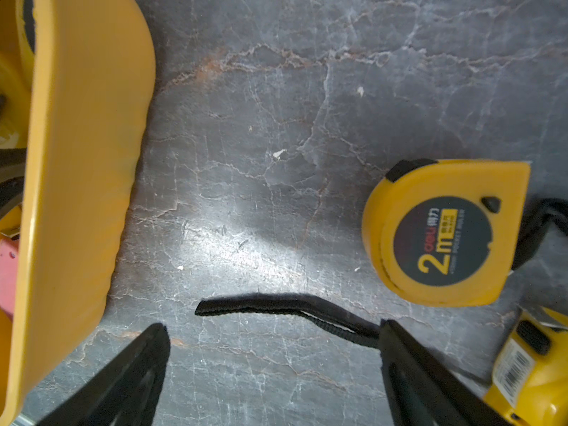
How far is the surface at <154, 354> from me, looking through this camera?
A: 22.0 cm B: 8.4 cm C: 35.7 cm D: 13.6 cm
B
I want to know how far the yellow tape measure at pixel <444, 228> is from the surface at <232, 32>.
A: 8.1 cm B: 12.8 cm
B
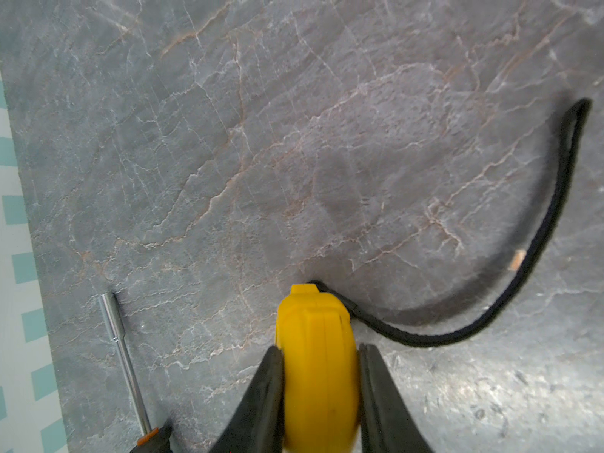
How far is the surface at <584, 178> from me, looking through this camera?
A: 25.5 cm B: 8.4 cm C: 12.2 cm D: 17.6 cm
B
I want to know how far the yellow tape measure at pixel <313, 321> is from the surface at <532, 188>.
A: 34.6 cm B: 22.5 cm C: 14.7 cm D: 9.6 cm
D
